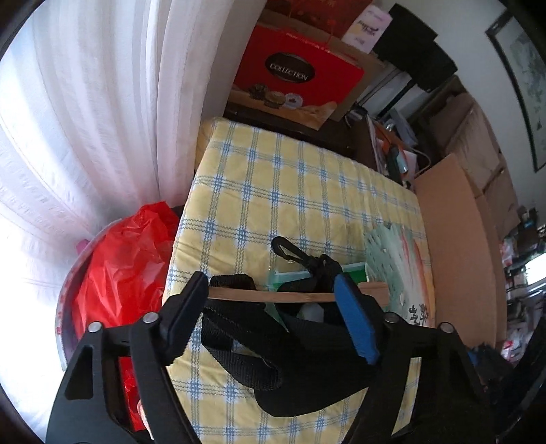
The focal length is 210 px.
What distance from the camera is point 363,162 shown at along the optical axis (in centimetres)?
61.0

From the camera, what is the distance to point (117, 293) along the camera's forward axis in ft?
0.645

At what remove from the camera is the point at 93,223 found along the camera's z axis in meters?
0.236

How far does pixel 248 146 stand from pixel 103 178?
19.7 cm

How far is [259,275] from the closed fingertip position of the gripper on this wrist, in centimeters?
4.6

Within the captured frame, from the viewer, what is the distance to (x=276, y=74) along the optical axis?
0.406 m

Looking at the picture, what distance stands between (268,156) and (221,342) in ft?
0.615

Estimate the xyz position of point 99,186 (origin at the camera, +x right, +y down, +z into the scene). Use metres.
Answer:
(-0.237, -0.047, 0.217)

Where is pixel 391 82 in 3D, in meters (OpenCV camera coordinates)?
(0.577, -0.666, 0.730)

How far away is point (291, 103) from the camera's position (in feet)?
1.604

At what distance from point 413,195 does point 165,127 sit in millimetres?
401

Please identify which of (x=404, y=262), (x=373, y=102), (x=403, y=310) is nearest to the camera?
(x=403, y=310)

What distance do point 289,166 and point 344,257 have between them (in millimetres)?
117

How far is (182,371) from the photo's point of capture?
0.400 feet

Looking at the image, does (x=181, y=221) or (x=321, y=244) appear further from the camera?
(x=321, y=244)

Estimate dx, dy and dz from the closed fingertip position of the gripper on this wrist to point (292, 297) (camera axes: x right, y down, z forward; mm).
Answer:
(15, 20, 12)

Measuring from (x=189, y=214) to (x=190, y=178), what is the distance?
0.156 metres

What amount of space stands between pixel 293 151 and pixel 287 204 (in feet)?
0.242

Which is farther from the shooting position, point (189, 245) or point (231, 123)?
point (231, 123)

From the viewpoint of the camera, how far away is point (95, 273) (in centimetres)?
19.8

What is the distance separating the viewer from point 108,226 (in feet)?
0.807

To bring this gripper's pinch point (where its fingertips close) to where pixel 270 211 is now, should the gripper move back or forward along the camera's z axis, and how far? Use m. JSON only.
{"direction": "forward", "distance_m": 0.072}

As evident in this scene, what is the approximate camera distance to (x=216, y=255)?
16.9 centimetres

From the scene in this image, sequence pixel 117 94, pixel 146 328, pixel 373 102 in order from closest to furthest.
pixel 146 328, pixel 117 94, pixel 373 102

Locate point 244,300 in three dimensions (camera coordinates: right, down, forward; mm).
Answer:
(-17, 52, 131)

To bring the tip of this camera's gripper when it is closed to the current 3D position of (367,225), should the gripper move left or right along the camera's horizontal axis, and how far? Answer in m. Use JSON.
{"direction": "right", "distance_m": 0.119}

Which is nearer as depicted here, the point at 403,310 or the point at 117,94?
the point at 117,94
